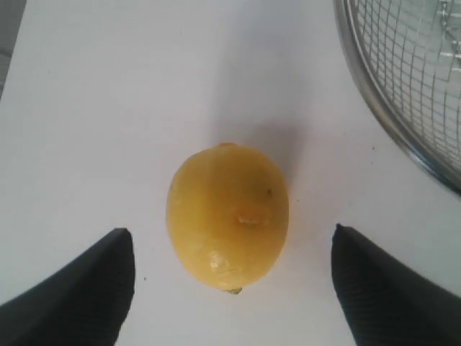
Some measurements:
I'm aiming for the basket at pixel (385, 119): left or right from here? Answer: Right.
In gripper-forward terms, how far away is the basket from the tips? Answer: Approximately 2.0 cm.
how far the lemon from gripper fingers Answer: Approximately 3.0 cm.
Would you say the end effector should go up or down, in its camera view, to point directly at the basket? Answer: Up.
